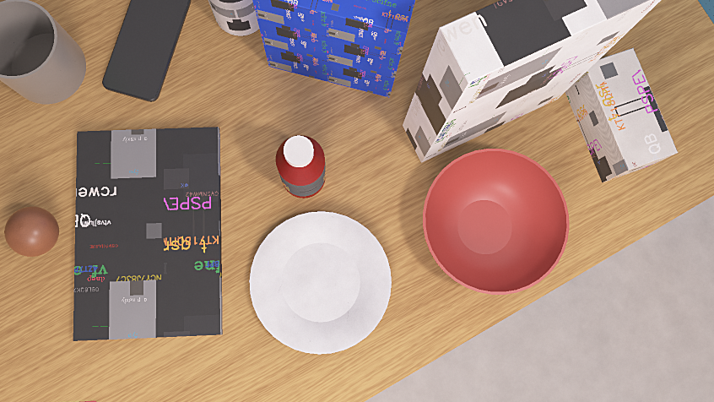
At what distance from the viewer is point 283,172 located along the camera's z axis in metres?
0.767

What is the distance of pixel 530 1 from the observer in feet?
1.939

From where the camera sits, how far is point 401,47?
727mm

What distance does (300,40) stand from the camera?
0.780 metres

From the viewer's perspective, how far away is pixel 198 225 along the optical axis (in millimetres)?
849

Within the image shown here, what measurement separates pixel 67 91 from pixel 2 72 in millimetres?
73

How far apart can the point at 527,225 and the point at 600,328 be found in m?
0.899

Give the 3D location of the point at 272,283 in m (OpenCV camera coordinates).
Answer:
(-0.098, 0.095, 0.844)

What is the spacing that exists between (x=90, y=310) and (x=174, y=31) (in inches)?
13.56

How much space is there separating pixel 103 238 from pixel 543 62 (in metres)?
0.525

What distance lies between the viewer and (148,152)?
86.1 cm

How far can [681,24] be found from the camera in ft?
3.023

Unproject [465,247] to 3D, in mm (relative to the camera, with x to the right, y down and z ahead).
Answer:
(128, 54, 863)

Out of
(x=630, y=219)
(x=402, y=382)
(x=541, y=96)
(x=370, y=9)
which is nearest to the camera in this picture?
(x=370, y=9)

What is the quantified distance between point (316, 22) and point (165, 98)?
0.258 metres

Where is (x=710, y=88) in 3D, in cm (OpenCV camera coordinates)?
(43.8, -14.0, 90.9)

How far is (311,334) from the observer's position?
0.835 meters

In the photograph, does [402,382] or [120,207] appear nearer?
[120,207]

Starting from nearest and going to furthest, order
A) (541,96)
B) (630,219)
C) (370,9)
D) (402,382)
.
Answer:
1. (370,9)
2. (541,96)
3. (630,219)
4. (402,382)

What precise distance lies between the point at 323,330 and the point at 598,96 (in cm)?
40.7

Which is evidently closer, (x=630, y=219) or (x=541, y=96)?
(x=541, y=96)

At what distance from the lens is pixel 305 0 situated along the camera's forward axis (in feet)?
2.269
